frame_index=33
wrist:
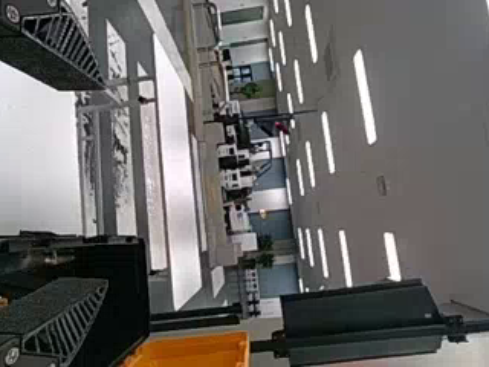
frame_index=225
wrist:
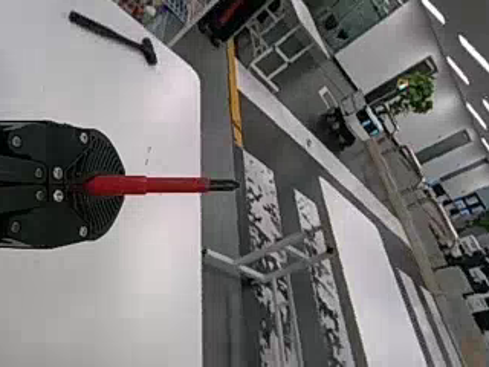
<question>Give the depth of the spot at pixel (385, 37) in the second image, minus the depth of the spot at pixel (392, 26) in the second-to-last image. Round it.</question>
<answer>5.5 meters.</answer>
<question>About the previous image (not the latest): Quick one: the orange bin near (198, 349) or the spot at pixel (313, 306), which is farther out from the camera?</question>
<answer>The spot at pixel (313, 306).</answer>
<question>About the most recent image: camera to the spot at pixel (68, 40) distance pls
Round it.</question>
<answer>0.6 meters.</answer>
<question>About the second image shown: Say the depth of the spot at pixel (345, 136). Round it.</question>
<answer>5.5 meters.</answer>
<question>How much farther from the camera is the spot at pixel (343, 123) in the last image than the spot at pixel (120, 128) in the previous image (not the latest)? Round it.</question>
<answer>2.6 meters.</answer>
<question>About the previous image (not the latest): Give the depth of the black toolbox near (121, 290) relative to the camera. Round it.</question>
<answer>0.6 meters.</answer>
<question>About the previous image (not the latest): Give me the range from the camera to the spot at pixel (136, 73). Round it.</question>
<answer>3.4 meters.</answer>
